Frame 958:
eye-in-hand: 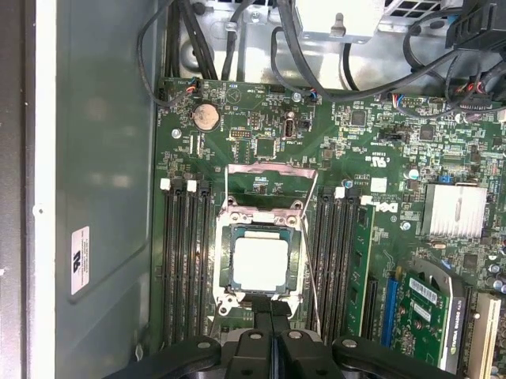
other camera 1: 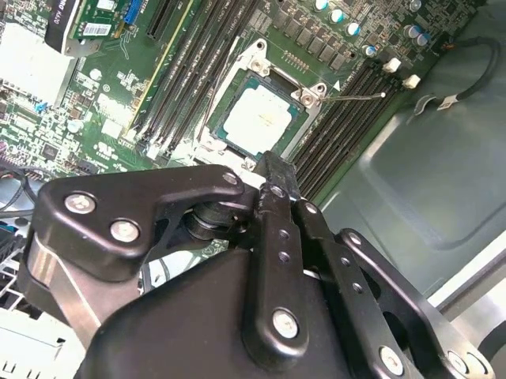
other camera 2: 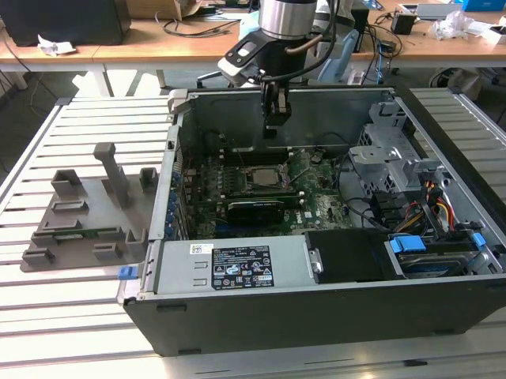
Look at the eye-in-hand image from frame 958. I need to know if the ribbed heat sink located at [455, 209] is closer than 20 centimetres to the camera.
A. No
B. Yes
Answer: A. No
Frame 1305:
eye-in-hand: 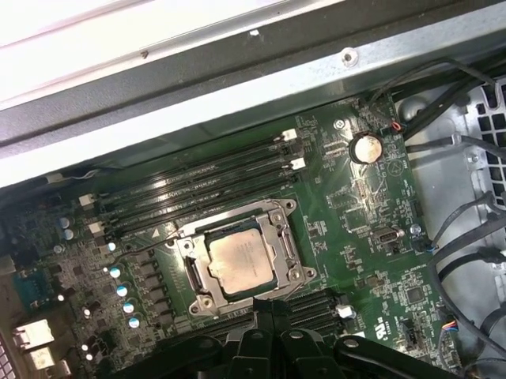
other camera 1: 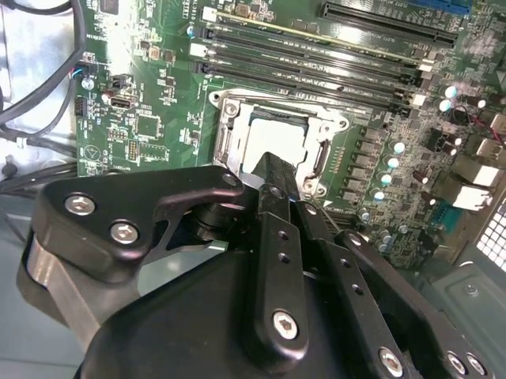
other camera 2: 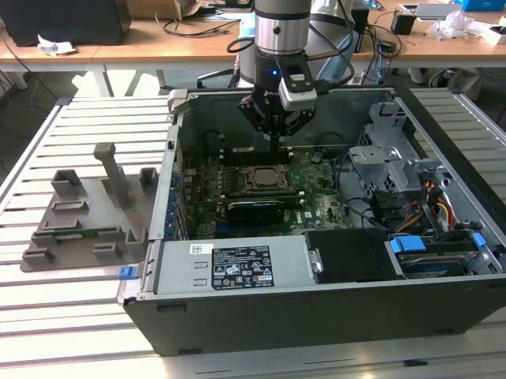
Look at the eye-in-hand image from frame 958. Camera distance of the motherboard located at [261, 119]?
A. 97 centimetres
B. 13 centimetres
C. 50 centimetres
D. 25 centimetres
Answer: D. 25 centimetres
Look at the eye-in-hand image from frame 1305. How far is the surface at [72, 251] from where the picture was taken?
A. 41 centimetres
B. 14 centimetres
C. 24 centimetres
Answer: C. 24 centimetres
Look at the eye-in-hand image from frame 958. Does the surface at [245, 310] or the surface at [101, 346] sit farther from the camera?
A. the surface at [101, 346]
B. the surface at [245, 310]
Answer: B. the surface at [245, 310]
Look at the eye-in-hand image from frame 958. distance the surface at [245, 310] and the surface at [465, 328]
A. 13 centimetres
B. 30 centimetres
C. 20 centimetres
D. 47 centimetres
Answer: C. 20 centimetres
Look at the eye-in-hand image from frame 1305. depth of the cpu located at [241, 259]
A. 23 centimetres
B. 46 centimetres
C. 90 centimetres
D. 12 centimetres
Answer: A. 23 centimetres
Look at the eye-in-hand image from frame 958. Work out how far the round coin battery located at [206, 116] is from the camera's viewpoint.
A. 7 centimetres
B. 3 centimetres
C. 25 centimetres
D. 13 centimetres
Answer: C. 25 centimetres
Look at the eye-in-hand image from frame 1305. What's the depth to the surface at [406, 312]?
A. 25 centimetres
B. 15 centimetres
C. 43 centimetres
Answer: A. 25 centimetres
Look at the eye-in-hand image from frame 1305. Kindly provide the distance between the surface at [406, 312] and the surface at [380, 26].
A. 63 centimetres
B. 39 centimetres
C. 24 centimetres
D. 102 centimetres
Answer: C. 24 centimetres
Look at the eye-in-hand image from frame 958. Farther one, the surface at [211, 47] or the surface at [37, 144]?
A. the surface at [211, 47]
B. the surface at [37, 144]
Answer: A. the surface at [211, 47]
